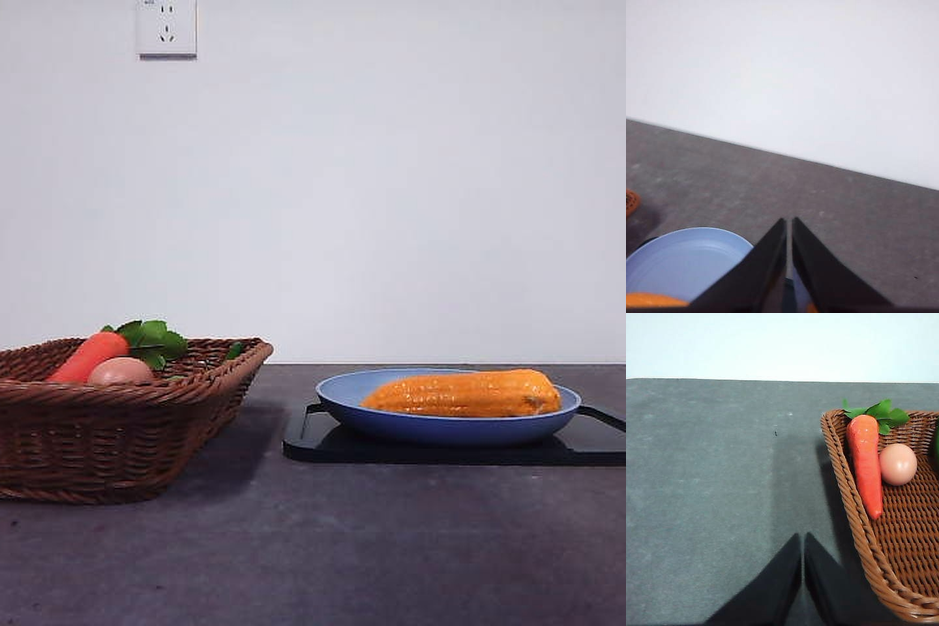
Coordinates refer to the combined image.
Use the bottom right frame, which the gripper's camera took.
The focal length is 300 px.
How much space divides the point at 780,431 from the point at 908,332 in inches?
16.54

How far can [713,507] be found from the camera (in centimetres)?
32.5

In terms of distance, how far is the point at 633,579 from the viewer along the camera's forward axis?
249 millimetres

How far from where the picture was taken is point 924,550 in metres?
0.257

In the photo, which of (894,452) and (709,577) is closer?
(709,577)

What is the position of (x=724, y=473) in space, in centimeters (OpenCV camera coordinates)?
(-7.3, 0.5, 37.9)

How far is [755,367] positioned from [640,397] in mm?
252

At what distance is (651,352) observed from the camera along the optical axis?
0.670 meters

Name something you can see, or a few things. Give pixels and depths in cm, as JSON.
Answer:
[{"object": "pale pink egg", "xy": [898, 463], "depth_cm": 31.8}, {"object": "red-orange carrot", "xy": [866, 460], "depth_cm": 31.9}]

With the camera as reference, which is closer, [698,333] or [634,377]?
[698,333]

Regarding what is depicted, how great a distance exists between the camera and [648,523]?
303 millimetres

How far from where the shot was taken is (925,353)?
27.03 inches

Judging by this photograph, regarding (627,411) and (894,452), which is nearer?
(894,452)

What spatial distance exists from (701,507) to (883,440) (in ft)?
0.818

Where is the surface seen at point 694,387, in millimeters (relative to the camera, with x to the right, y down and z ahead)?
(-189, -176, 654)

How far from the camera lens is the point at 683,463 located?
397 millimetres

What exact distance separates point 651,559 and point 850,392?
0.529 m

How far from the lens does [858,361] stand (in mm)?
693
